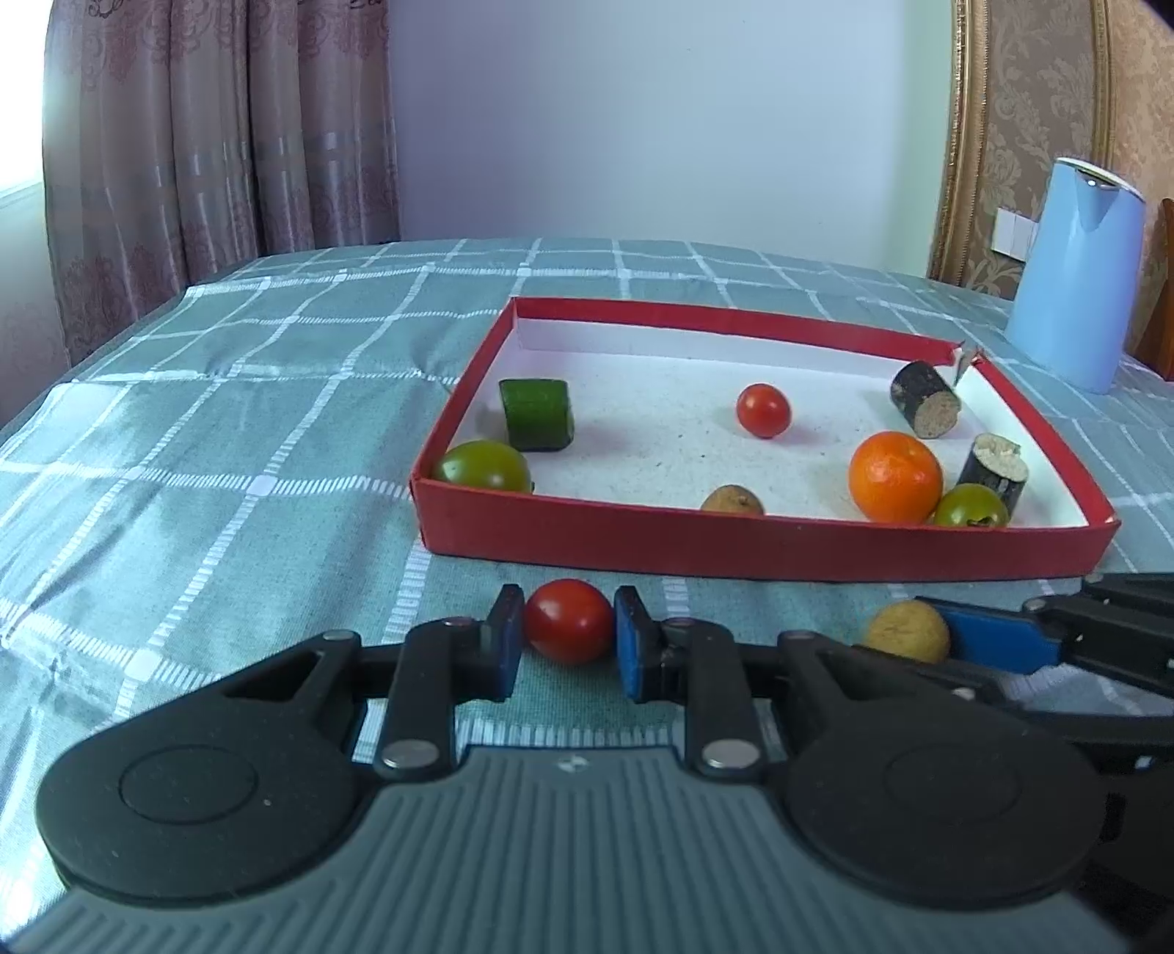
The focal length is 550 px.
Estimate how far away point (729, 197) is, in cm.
99.6
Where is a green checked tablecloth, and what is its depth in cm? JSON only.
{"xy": [221, 456], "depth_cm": 23.7}
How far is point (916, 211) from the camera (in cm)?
86.4
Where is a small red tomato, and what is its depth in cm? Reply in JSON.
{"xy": [569, 621], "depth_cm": 13.9}
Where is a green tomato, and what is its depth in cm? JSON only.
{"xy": [485, 467], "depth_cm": 18.1}
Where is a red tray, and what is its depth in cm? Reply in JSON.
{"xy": [734, 540], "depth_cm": 16.6}
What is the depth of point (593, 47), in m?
0.880
